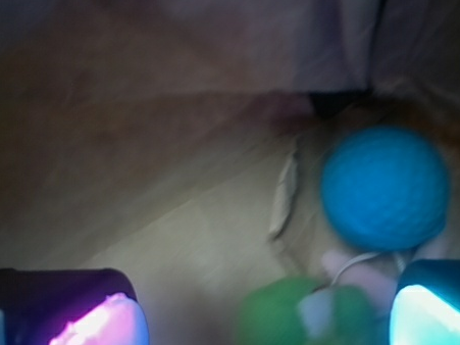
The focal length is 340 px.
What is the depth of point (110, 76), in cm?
8.6
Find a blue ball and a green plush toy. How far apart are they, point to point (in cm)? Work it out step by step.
Blue ball: pixel (385, 182), depth ≈ 9.8 cm
Green plush toy: pixel (310, 338), depth ≈ 8.2 cm
Gap across the image ≈ 4.5 cm
Depth gap = 9.8 − 8.2 = 1.6 cm
Distance = √(gap across the image² + depth gap²) = √(4.5² + 1.6²) = 4.8 cm
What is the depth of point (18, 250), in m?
0.122
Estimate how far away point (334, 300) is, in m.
0.089
